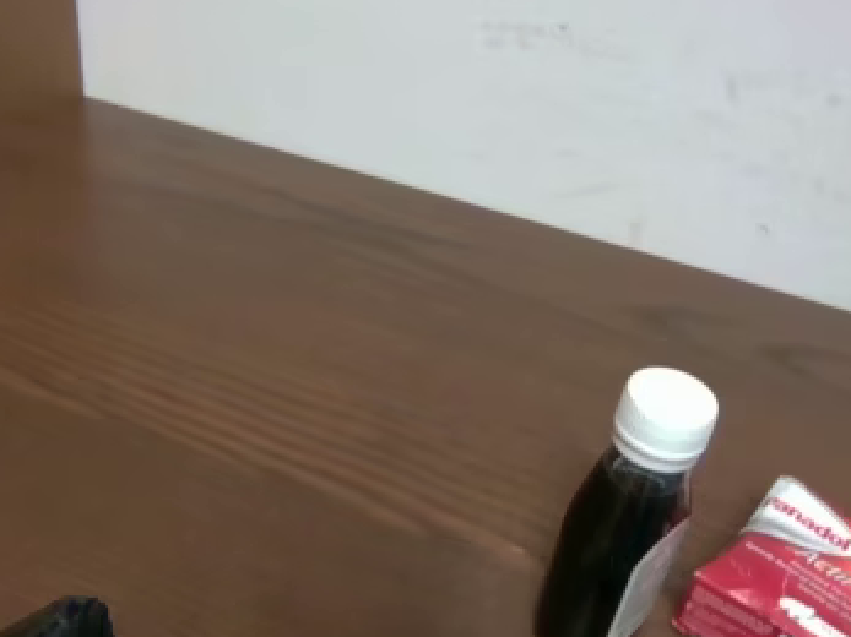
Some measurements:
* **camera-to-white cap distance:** 23.9cm
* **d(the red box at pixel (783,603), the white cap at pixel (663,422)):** 10.0cm
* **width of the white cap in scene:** 2.9cm
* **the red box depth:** 28.6cm
